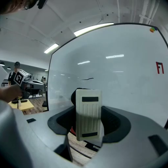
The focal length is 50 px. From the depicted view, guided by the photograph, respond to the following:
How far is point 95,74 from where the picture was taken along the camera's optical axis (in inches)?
9.88

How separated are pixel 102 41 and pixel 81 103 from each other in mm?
343

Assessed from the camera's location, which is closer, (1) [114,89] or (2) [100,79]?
(1) [114,89]

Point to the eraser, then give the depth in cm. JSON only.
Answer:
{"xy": [87, 123], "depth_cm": 8.3}

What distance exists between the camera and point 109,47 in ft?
0.684

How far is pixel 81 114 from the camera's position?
0.275ft

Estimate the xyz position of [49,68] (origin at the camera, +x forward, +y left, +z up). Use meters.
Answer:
(0.657, 0.534, 0.227)

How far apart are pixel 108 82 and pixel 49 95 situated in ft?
2.319

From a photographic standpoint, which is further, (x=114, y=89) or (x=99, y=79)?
(x=99, y=79)

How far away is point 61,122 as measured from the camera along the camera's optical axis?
2.18 inches

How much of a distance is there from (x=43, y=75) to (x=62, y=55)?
5.745m

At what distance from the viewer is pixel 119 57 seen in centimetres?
18.4

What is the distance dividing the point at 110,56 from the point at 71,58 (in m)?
0.285

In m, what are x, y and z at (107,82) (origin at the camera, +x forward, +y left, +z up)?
(0.218, -0.108, 0.007)

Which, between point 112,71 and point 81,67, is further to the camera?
point 81,67

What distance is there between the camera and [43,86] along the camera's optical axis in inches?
10.21

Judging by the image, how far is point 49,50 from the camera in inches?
83.19

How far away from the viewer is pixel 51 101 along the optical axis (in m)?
0.560
